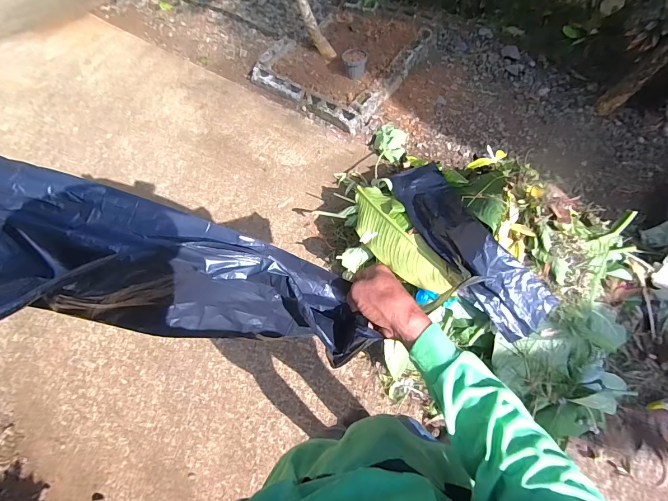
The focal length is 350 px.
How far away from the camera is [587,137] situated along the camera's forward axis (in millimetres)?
1810

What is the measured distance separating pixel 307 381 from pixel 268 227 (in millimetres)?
752

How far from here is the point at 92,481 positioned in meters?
1.321

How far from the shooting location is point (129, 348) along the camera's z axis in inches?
60.44

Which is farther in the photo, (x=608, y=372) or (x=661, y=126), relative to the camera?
(x=661, y=126)

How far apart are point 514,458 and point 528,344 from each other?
0.923 m

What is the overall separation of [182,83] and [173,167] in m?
0.730

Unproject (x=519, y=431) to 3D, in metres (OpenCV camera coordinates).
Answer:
(0.175, 0.171, 0.324)

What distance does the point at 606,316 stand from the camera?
3.739 ft

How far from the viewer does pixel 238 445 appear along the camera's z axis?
1314 millimetres

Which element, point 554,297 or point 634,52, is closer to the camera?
point 554,297

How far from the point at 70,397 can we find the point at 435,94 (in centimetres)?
233.2

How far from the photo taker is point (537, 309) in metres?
1.042

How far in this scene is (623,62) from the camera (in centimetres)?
190.1

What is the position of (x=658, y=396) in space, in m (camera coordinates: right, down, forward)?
(1.124, 0.505, 1.174)

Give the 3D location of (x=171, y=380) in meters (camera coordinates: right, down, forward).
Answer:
(-0.669, 0.536, 1.457)

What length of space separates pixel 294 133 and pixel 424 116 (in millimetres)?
736

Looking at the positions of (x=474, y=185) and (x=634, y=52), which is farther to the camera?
(x=634, y=52)

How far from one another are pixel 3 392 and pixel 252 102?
1.863m

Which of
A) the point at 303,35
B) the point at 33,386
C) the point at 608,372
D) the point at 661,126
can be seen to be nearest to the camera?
the point at 608,372

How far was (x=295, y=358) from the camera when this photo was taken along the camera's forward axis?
4.659 ft

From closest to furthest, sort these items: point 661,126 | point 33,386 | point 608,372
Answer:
point 608,372 < point 33,386 < point 661,126

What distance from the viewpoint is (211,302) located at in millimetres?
489
